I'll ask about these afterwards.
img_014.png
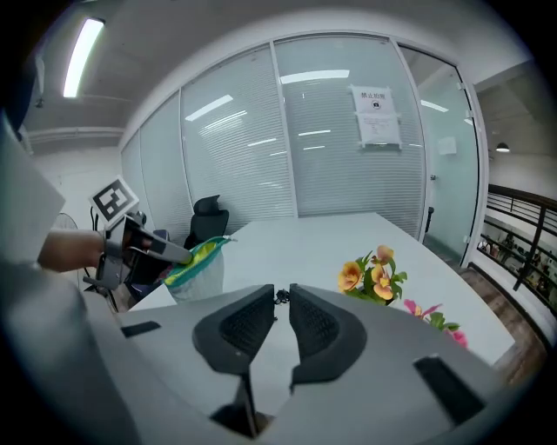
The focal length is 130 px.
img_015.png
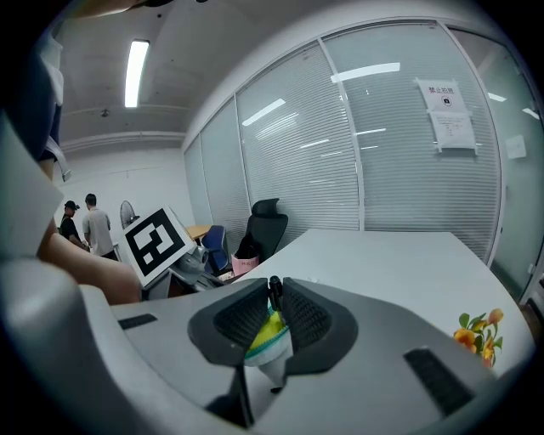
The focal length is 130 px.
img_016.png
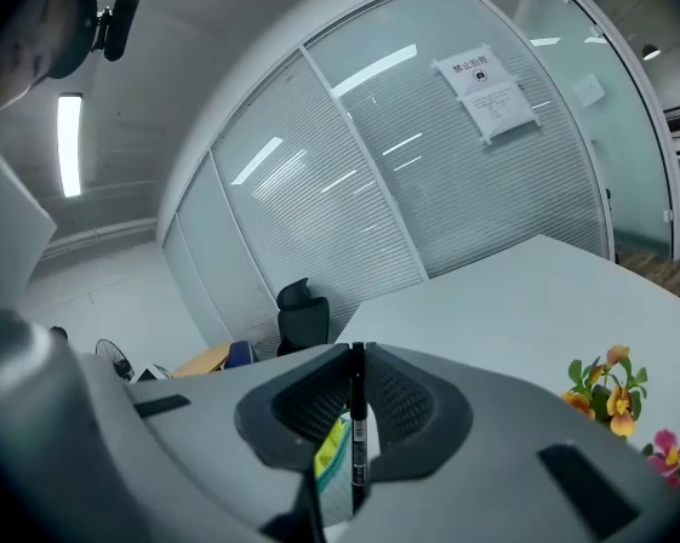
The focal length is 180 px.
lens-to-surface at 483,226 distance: 69.6 centimeters
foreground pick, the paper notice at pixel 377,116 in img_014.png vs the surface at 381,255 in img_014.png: the surface at 381,255 in img_014.png
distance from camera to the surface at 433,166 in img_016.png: 70.5 centimeters
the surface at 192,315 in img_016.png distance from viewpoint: 248.1 centimeters
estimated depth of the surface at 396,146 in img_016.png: 73.8 centimeters
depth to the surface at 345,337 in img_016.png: 76.9 centimeters
